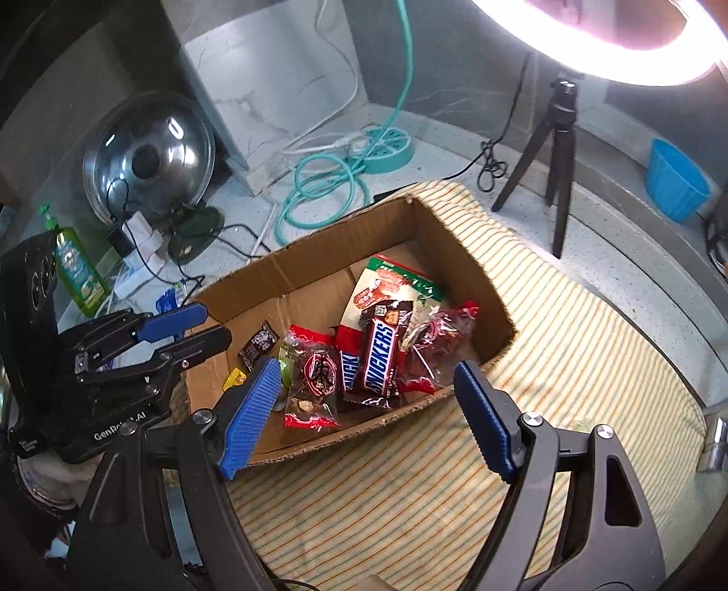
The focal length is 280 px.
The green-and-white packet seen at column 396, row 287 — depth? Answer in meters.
0.250 meters

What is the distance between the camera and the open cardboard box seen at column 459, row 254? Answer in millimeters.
220 millimeters

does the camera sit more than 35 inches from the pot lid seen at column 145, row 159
no

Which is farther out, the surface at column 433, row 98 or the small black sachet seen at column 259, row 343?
the surface at column 433, row 98

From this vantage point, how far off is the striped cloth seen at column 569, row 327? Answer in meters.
0.217 meters

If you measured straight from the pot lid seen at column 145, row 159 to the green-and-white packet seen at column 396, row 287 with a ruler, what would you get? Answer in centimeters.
51.8 centimeters

